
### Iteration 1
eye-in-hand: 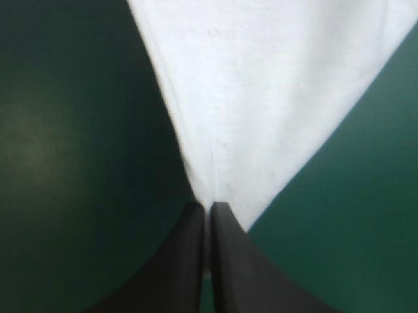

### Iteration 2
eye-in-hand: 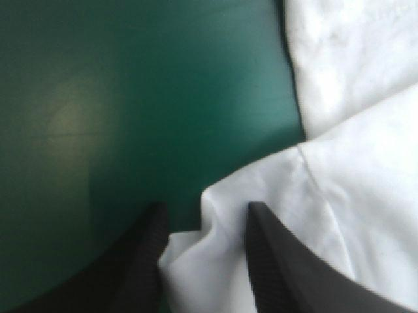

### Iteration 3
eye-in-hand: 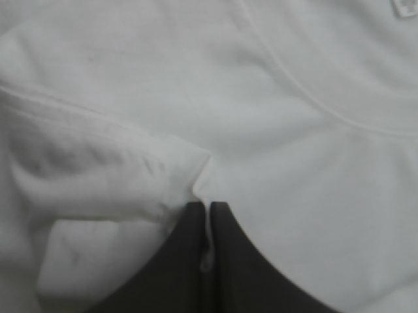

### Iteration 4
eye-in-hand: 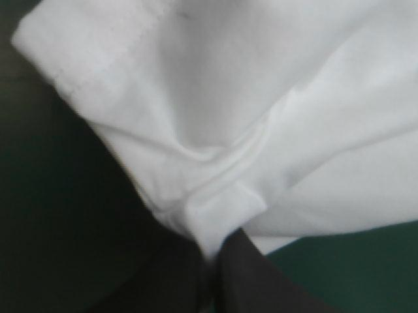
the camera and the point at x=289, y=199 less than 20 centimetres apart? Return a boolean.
true

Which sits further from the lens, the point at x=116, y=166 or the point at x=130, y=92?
the point at x=116, y=166

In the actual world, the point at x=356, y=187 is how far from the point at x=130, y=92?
8.4 centimetres

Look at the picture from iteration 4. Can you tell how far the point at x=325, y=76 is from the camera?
10.4 centimetres

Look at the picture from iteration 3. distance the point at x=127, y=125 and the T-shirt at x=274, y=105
6.5 centimetres

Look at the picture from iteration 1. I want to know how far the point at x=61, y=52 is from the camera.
14.1 centimetres

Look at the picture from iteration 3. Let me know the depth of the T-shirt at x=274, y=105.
14.5 centimetres

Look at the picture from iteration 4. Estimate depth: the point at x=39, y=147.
10.3 centimetres

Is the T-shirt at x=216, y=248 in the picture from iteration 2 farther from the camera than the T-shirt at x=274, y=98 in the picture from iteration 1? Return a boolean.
false

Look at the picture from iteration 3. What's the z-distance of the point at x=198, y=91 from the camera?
13.7 centimetres

